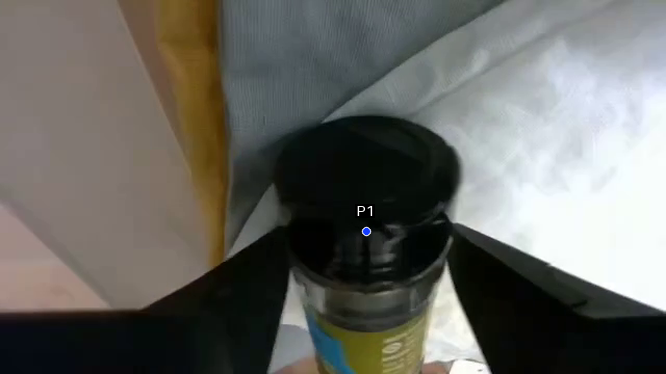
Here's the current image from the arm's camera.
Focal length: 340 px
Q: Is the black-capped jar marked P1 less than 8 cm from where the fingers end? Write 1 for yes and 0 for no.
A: 1
